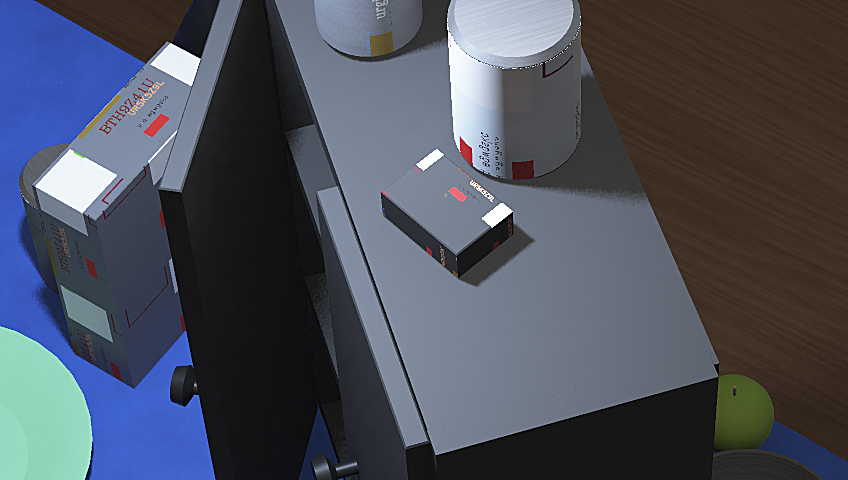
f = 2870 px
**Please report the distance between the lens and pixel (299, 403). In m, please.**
2.1 m

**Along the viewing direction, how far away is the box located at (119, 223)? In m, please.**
2.1 m

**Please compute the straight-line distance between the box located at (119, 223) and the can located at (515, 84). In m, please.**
0.6 m

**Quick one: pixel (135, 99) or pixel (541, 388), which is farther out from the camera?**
pixel (135, 99)

